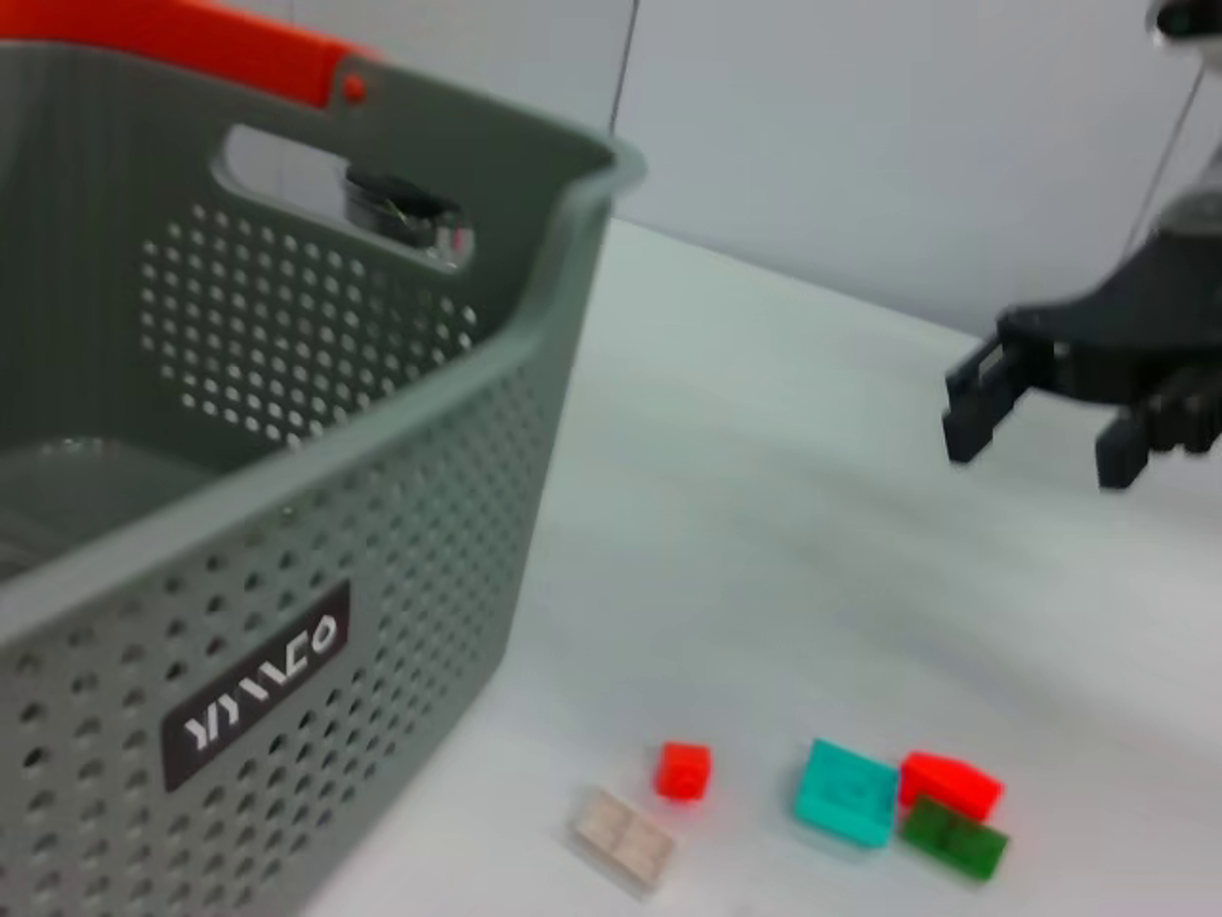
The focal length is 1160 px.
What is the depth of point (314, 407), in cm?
46.4
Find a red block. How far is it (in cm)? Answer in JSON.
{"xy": [948, 782], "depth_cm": 40.1}
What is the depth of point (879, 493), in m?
0.618
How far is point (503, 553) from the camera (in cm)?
36.9
